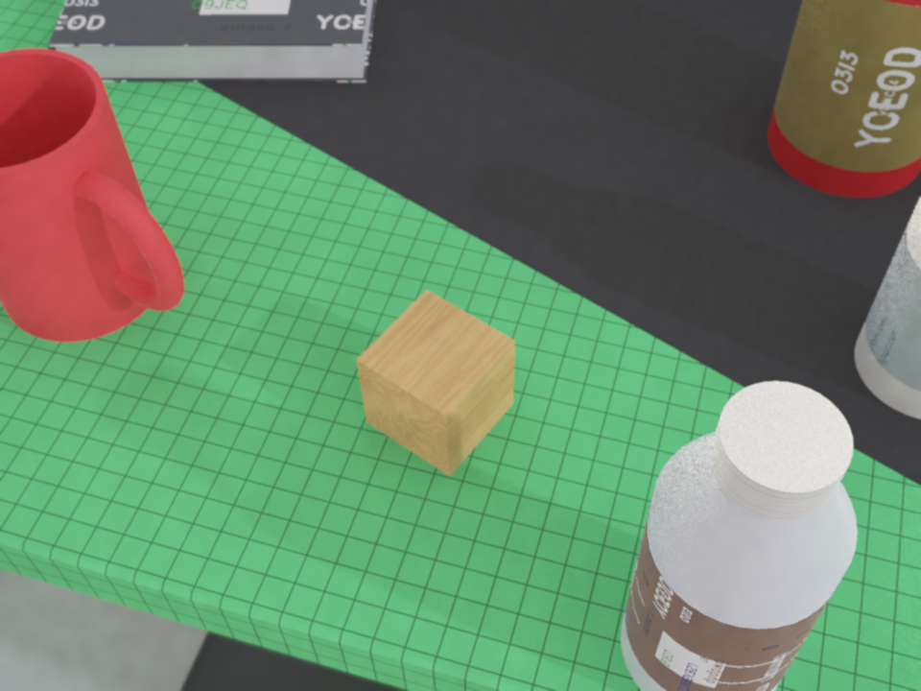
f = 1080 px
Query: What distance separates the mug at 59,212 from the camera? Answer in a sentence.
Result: Its depth is about 37.4 cm.
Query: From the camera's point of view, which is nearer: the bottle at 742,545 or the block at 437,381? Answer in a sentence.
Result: The bottle is the nearer one.
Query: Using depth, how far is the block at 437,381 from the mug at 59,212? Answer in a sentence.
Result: My estimate is 14.4 cm.
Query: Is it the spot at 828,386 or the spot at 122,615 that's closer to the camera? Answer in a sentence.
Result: The spot at 828,386 is nearer.
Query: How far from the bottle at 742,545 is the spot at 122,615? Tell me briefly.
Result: About 96.5 cm, straight-line.
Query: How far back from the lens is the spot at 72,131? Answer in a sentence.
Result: I'd estimate 42.1 cm.
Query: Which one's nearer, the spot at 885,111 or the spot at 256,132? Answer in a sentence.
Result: The spot at 885,111 is nearer the lens.
